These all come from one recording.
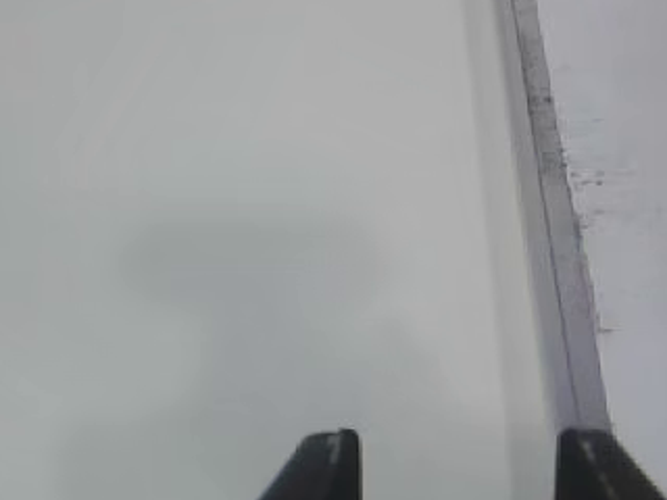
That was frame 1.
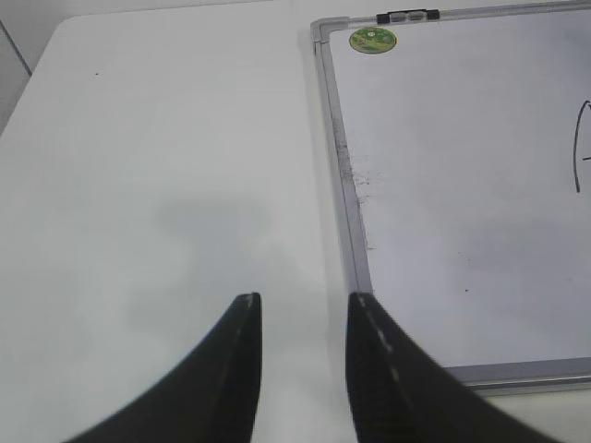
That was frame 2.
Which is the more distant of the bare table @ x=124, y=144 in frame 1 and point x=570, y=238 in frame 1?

the bare table @ x=124, y=144 in frame 1

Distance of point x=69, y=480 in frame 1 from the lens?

around 34.9cm

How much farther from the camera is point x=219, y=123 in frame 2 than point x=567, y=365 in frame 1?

12.0cm

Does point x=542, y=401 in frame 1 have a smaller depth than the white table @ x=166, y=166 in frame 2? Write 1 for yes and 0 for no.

1

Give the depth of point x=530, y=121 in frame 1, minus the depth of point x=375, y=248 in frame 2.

5.8cm

